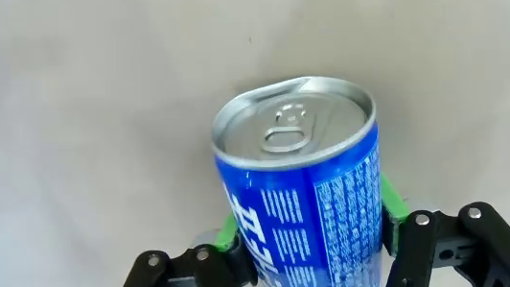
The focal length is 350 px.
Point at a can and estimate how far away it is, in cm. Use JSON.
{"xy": [297, 140], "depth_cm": 9.8}
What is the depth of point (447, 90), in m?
0.133
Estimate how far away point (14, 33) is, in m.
0.125
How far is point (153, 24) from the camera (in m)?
0.124
